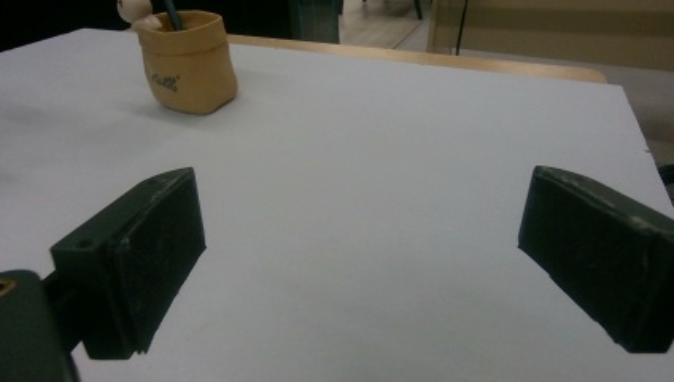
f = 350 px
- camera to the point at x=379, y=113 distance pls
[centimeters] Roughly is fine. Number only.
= 32
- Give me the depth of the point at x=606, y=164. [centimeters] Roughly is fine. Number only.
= 24
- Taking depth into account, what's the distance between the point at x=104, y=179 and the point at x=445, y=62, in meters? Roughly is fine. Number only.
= 0.41
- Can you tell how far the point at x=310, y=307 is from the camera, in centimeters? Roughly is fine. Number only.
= 17
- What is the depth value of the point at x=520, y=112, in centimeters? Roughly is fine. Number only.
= 31
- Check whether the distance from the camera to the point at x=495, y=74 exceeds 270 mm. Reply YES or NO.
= YES
